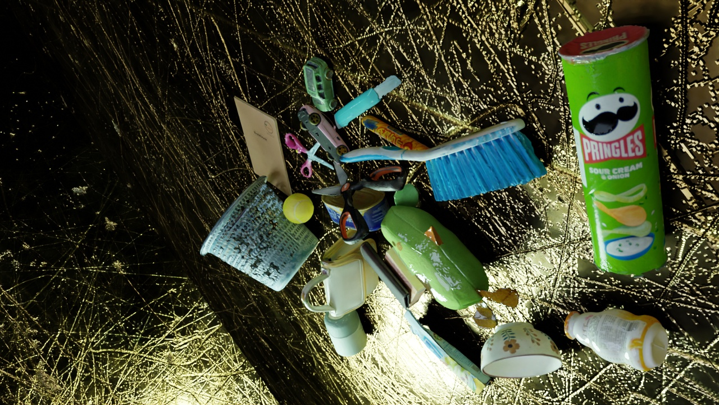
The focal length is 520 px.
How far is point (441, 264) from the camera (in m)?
0.733
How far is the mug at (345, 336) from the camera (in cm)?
125.5
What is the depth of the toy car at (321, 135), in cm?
89.2
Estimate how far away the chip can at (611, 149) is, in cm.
49.0
